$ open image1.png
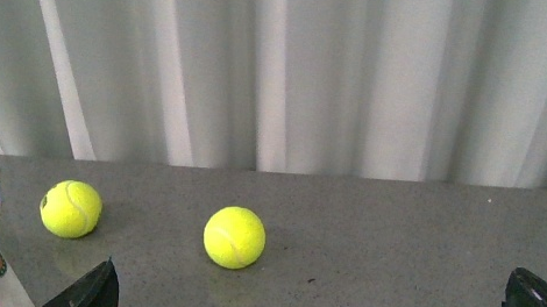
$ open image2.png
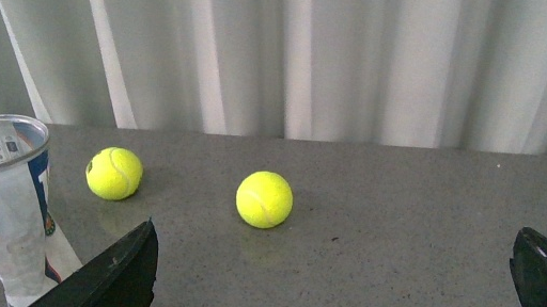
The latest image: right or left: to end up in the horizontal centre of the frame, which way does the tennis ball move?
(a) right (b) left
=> (a) right
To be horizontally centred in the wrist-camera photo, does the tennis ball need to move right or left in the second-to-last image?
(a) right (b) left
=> (a) right
